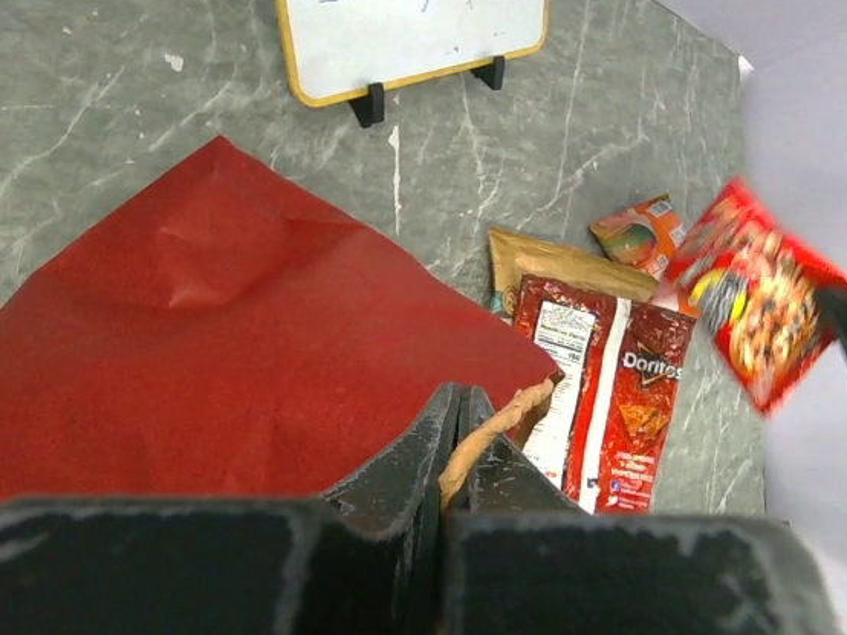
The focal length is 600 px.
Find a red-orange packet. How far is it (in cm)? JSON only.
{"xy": [749, 274], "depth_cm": 39.3}
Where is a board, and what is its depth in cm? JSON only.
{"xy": [395, 20], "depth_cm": 47.5}
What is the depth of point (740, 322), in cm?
39.8
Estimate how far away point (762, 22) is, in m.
0.840
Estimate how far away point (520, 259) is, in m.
0.574
